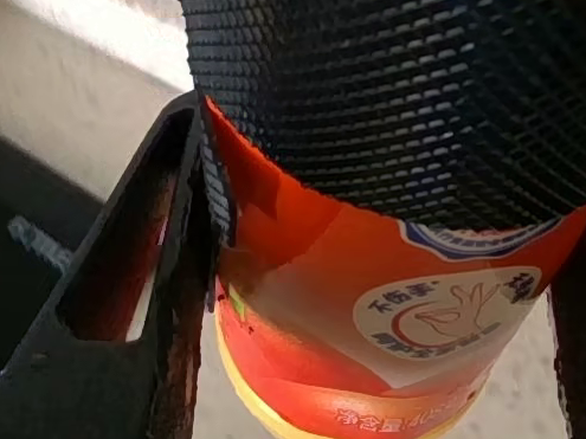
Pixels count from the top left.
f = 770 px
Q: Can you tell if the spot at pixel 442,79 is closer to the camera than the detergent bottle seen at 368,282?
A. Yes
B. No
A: A.
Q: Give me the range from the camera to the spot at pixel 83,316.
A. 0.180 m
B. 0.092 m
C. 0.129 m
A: B.
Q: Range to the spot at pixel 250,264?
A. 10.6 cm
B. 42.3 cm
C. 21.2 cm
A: A.
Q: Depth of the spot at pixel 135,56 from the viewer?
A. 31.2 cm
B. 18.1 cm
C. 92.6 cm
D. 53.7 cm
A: A.
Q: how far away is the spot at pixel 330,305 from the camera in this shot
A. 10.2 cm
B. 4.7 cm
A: A.
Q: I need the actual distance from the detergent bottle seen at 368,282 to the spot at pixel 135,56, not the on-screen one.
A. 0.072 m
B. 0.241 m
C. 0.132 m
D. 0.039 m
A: B.
